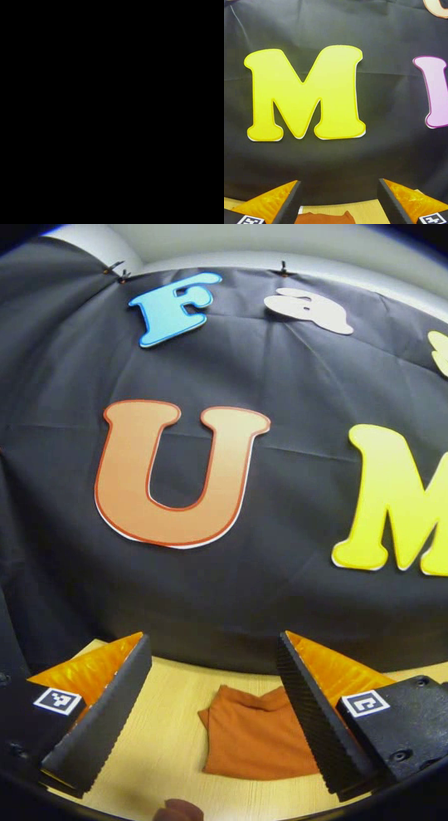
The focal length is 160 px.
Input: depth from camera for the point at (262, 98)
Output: 44.8cm
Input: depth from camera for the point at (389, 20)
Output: 50.9cm
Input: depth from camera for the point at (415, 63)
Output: 50.9cm
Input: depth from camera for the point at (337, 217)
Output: 47.7cm
